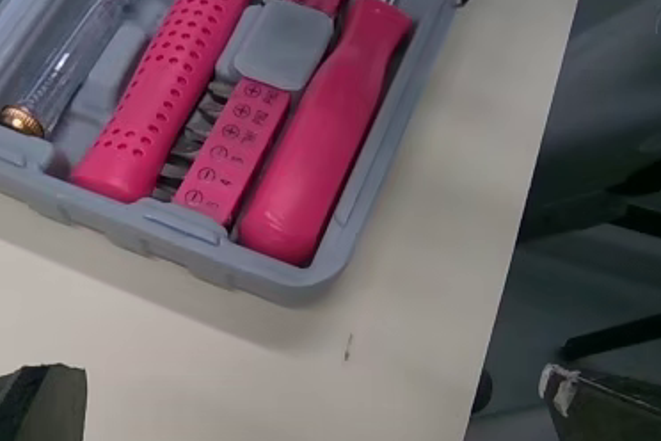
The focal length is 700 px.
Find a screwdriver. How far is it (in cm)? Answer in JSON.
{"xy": [283, 224], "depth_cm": 18.1}
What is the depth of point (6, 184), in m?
0.19
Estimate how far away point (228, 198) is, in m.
0.19
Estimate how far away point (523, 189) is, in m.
0.21
